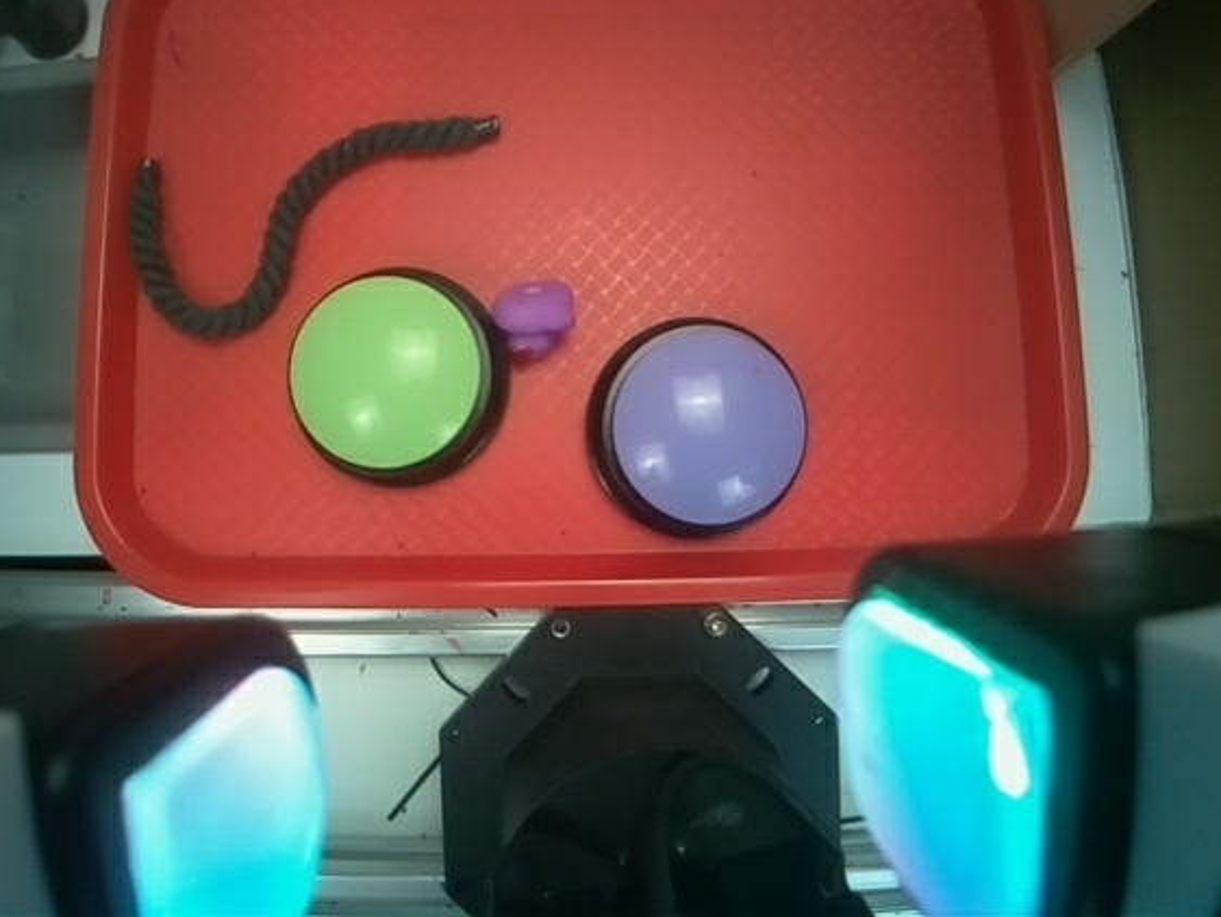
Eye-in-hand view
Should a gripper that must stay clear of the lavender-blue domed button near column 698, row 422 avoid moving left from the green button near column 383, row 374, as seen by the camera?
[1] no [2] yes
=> 1
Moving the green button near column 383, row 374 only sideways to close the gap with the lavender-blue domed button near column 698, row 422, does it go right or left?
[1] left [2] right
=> 2
